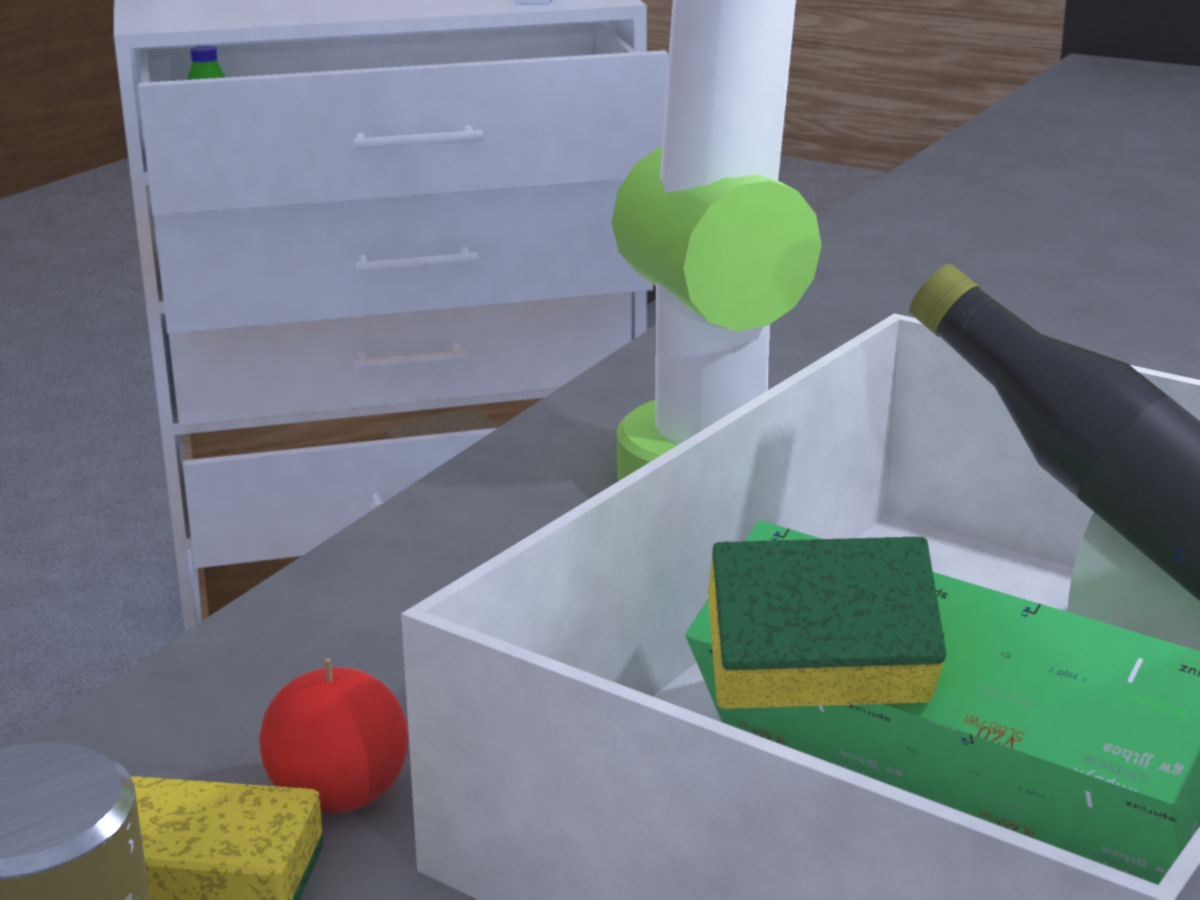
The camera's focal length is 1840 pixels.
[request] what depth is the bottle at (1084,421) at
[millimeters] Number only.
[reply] 797
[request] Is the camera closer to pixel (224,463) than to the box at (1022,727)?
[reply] No
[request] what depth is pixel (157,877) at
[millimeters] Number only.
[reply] 711
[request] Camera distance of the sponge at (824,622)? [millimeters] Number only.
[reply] 710
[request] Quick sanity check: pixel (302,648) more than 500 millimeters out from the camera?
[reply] Yes
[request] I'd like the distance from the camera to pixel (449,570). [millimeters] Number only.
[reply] 984
